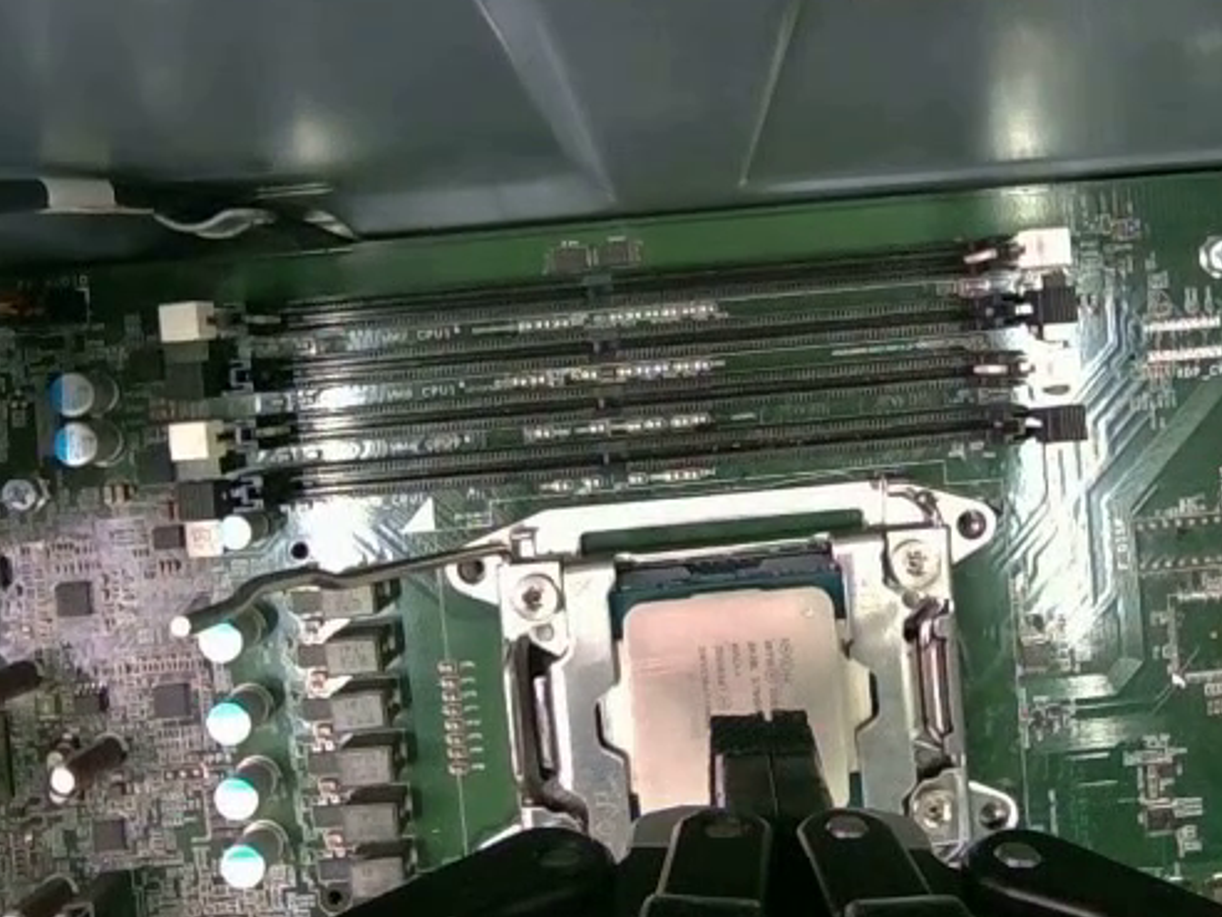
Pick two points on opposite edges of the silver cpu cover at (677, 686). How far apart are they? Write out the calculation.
Actual size ≈ 8.3 cm
Opposite edges: (507, 699), (957, 665)
Size in pixels = √((957 − 507)² + (699 − 665)²) = 451 px
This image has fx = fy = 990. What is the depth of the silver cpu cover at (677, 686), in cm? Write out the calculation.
Depth = focal length × actual size ÷ size in pixels = 990 × 8.3 ÷ 451 = 18.2 cm
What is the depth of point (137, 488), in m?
0.183
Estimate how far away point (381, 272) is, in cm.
18.2
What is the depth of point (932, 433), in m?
0.184
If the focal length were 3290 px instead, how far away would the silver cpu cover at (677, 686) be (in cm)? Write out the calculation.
Depth = focal length × actual size ÷ size in pixels = 3290 × 8.3 ÷ 451 = 60.5 cm
